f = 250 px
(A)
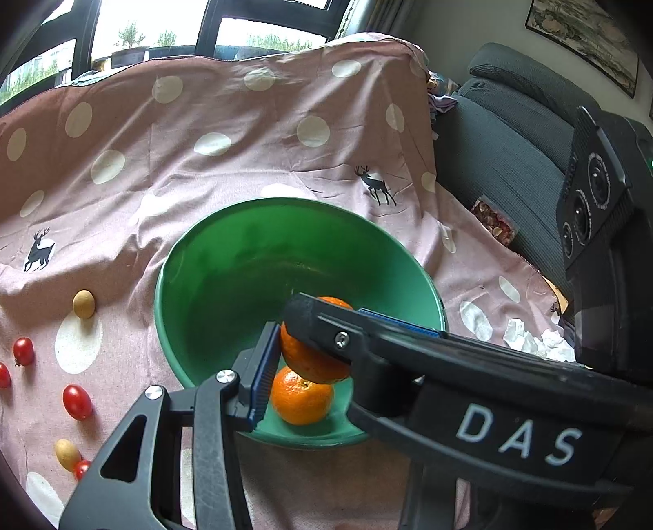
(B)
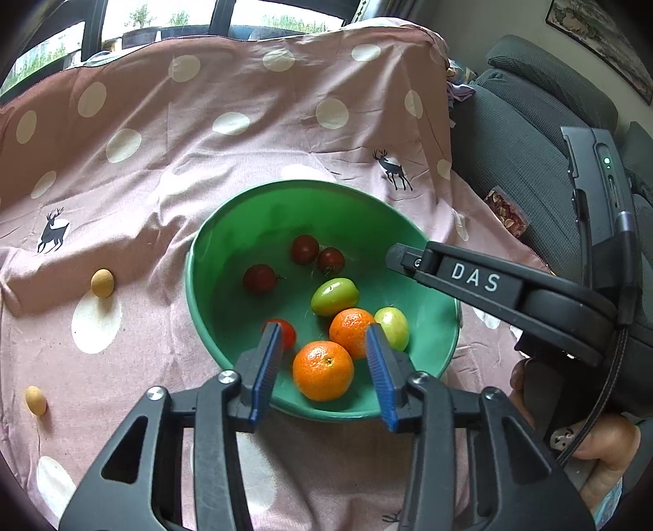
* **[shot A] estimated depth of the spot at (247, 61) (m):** 0.392
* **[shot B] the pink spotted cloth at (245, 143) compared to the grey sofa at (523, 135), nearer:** pink spotted cloth
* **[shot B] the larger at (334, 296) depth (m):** 0.211
